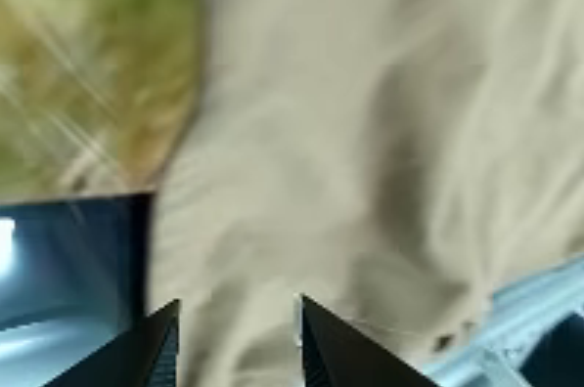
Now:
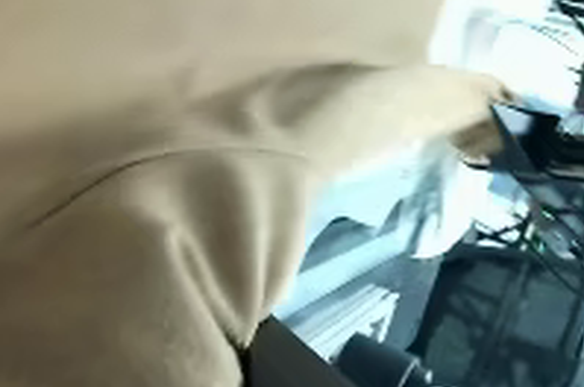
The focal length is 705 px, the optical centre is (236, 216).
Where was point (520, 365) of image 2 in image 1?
out of view
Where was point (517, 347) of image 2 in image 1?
out of view
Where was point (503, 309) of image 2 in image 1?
out of view
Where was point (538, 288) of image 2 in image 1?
out of view
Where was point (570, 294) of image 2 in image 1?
out of view
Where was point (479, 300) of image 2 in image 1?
out of view
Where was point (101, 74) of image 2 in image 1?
out of view
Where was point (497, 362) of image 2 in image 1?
out of view
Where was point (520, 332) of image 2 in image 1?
out of view
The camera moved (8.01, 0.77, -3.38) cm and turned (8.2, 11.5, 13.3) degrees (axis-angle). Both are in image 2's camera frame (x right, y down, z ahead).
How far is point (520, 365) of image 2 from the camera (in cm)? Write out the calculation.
In image 1: out of view, so can't triangulate
Depth by eye ≈ 159.2 cm
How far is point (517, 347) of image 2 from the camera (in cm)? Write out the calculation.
In image 1: out of view, so can't triangulate
Depth by eye ≈ 160.3 cm
